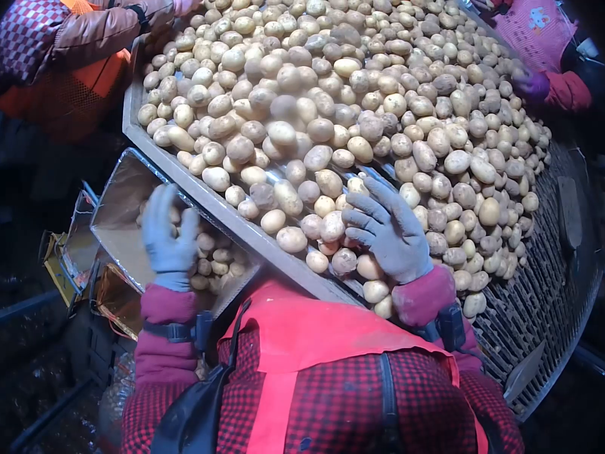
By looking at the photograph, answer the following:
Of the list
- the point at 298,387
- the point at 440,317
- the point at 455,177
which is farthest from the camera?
the point at 455,177

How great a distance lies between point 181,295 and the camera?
0.301 meters

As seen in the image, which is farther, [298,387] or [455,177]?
[455,177]

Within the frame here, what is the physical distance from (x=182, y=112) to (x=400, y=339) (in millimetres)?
480

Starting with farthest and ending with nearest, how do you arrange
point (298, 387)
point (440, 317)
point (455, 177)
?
point (455, 177) > point (440, 317) > point (298, 387)

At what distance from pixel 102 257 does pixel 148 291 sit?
0.409m

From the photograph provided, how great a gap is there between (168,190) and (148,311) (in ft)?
0.617

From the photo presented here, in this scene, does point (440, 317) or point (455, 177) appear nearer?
point (440, 317)

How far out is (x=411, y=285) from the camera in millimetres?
303

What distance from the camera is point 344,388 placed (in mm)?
140

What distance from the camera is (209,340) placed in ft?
1.410

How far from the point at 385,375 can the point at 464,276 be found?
12.68 inches

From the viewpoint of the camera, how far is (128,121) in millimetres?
363

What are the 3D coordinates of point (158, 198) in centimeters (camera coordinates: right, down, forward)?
(-21.7, -4.4, 30.1)

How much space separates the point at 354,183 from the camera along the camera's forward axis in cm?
38.5

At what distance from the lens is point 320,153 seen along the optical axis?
37.4cm

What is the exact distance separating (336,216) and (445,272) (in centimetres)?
18.5

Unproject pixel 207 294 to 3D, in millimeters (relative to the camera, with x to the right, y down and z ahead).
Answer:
(-273, 194, 614)

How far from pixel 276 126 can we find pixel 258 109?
2.36 inches

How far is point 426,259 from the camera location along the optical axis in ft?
0.968

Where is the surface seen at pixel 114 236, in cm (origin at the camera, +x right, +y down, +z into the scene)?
(-48.9, 2.3, 46.1)

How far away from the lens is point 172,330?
29.0 centimetres
